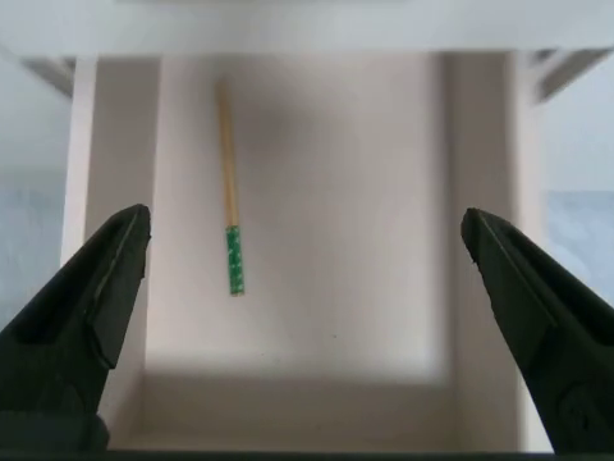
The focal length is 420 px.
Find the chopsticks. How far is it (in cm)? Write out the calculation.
Position in the image: (232, 192)
Opposite edges: (221, 79), (237, 295)
Apparent size = sqrt((237 - 221)**2 + (295 - 79)**2) = 217 px
True size ~ 23.8 cm
Depth = focal length * true size / apparent size = 420 * 23.8 / 217 = 46.1 cm
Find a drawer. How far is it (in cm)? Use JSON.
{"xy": [114, 192], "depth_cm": 36.3}
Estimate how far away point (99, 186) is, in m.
0.336
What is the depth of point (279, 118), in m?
0.458
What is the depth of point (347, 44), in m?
0.282
